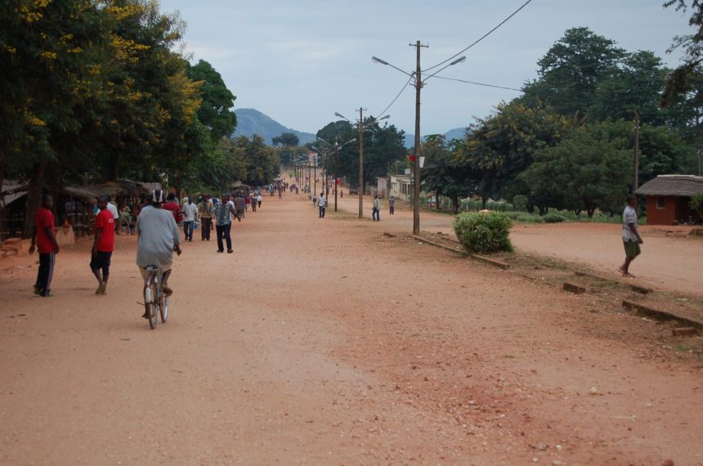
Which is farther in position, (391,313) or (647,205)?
(647,205)

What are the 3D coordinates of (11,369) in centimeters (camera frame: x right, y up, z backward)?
(-331, -132, -771)

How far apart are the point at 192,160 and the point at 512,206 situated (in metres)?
39.4

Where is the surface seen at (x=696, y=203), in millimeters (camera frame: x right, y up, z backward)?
(15856, 1335, -36469)

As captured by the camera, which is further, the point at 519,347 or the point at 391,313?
the point at 391,313

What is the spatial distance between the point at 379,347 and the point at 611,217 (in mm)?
49334

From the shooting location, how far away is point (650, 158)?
57250 millimetres

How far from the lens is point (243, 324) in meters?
10.5

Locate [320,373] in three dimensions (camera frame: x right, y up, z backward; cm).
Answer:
(-30, -137, -777)

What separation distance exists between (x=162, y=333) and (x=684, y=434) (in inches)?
244

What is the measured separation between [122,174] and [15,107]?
31.4 m

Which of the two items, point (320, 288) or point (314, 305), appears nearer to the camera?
point (314, 305)

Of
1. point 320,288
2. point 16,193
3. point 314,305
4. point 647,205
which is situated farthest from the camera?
point 647,205

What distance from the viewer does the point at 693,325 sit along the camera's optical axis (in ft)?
31.8

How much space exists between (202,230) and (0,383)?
74.9ft

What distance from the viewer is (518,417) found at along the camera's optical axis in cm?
629

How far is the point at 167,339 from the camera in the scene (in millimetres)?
9297

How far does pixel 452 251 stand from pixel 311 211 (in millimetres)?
46765

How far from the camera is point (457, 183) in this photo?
66.9 m

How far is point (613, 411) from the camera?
6359mm

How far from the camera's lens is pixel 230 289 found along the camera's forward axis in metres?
14.4

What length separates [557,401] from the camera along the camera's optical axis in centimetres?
669

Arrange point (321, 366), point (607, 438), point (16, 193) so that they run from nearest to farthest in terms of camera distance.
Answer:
point (607, 438) → point (321, 366) → point (16, 193)
